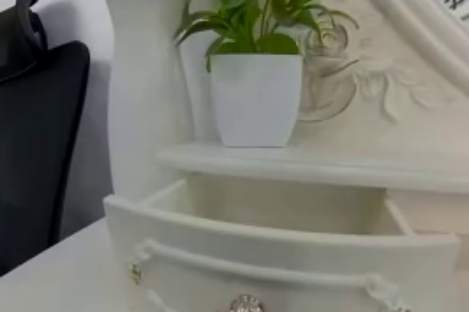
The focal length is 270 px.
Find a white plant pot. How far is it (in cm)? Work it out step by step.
Position in the image: (256, 90)
Edge pixels: (214, 100), (298, 100)
Size in the image = 298 − 214 = 84 px
True size ≈ 6.0 cm
Distance = focal length × true size / size in the image = 270 × 6.0 / 84 = 19.3 cm
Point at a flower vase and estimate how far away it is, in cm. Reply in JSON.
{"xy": [147, 108], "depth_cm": 22.4}
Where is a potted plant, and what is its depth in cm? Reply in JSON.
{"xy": [268, 14], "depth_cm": 16.5}
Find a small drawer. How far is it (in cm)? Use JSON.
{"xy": [332, 256], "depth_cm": 10.5}
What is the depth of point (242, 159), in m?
0.16
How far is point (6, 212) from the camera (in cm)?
39.9
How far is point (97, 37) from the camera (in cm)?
40.0
